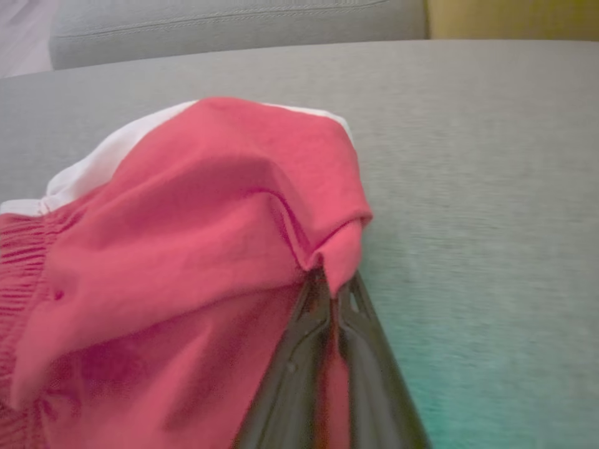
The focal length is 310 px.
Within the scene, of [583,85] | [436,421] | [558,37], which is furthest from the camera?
[558,37]

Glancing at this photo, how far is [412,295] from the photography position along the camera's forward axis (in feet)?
0.466

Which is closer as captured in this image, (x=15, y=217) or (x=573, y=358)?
(x=573, y=358)

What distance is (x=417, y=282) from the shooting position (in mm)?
145

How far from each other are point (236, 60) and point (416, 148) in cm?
18.7

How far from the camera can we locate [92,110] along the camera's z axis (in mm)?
275

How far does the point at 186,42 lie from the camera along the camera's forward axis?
0.440 metres

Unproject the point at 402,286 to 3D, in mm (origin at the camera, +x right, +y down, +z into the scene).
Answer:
(50, 30, 145)

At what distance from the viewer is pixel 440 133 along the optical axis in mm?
199

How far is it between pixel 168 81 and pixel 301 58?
11.7 cm

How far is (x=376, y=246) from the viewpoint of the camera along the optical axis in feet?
0.521

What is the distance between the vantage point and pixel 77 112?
277 millimetres

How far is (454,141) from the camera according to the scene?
0.635 feet

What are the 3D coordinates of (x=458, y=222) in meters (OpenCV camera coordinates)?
(0.086, -0.001, 0.160)

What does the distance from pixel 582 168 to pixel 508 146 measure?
0.045 meters

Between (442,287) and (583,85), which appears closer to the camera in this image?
(442,287)

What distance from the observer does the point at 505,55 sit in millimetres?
252

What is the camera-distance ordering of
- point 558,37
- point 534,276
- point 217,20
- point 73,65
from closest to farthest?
point 534,276
point 558,37
point 217,20
point 73,65

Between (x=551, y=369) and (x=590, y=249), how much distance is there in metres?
0.070

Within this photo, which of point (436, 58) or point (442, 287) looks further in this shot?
point (436, 58)

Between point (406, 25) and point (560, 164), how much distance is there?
0.350 metres

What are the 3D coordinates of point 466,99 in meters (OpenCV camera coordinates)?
(0.121, -0.091, 0.218)

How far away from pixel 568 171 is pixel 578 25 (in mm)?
281
